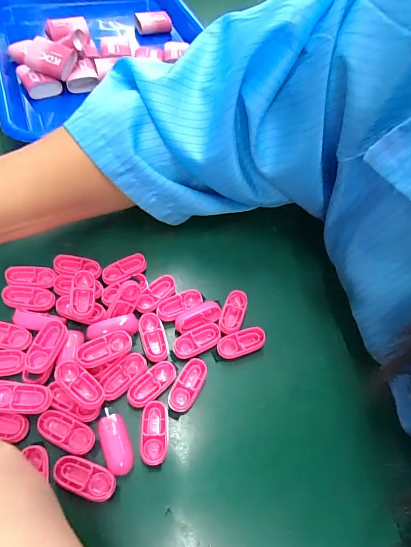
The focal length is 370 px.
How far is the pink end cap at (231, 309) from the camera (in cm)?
26.6
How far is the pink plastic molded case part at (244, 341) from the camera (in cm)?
25.2
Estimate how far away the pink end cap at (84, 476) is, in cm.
19.8
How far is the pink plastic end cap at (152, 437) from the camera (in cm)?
21.8
